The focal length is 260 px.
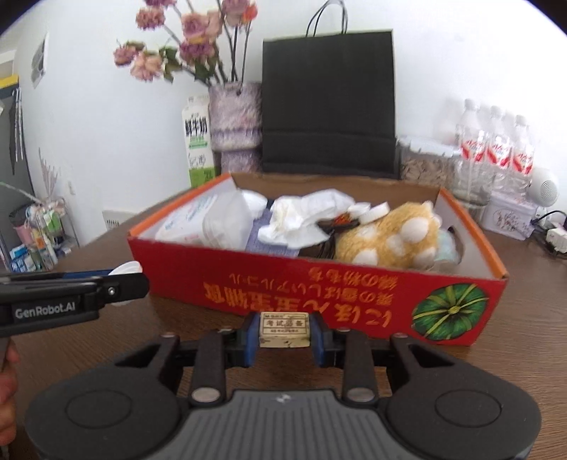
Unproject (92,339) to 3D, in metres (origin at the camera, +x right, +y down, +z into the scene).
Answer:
(-0.188, 0.082, 0.198)

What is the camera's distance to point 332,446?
0.040 meters

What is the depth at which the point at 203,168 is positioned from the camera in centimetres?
59.8

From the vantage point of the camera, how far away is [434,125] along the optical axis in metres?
0.430

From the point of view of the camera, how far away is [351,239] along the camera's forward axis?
0.227 m

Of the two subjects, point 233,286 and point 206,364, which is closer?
point 206,364

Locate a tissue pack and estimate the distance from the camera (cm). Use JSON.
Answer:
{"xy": [201, 222], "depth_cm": 20.5}

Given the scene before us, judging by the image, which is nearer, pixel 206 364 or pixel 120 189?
pixel 206 364

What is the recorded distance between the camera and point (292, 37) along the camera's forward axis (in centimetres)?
36.9

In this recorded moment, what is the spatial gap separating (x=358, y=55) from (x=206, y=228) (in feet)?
1.295

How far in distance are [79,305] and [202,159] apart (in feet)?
1.827

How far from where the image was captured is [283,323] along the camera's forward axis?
12.5 centimetres

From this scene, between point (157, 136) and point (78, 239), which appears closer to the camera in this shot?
point (157, 136)

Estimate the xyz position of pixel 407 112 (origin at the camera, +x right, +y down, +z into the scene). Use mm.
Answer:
(254, -298, 443)

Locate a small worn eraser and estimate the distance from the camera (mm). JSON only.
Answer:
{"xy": [285, 333], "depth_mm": 120}

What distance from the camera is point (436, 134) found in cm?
43.8

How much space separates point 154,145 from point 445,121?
2.761ft

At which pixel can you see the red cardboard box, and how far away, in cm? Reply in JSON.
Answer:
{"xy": [268, 279], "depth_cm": 19.1}

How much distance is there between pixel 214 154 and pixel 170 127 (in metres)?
0.263

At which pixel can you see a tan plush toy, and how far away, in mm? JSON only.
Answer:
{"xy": [386, 240], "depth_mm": 212}

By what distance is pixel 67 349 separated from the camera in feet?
0.599
